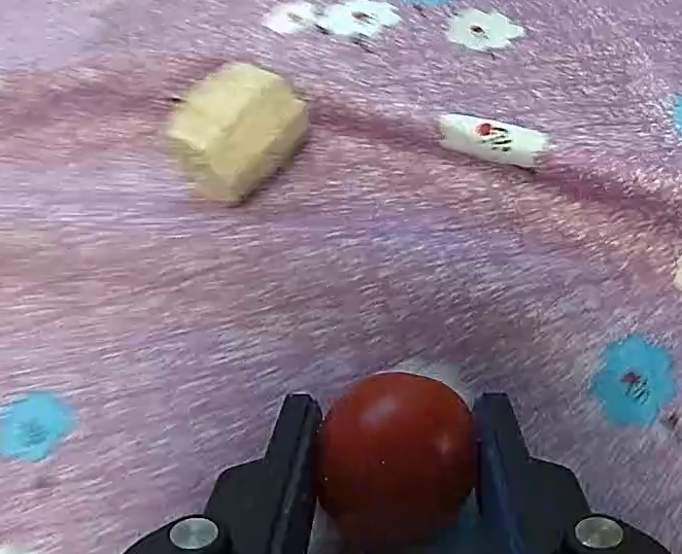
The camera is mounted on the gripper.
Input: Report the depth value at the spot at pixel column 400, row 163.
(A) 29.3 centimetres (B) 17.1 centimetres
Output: B
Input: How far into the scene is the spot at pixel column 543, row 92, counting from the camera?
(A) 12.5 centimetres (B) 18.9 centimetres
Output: B
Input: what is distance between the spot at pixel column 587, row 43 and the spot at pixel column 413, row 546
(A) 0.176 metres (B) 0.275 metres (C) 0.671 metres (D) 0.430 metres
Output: A
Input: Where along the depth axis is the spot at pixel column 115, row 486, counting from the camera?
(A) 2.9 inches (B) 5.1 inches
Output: B
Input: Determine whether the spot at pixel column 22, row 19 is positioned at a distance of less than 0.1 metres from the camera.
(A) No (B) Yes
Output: A
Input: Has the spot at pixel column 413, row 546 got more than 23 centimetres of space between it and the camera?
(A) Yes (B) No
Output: B
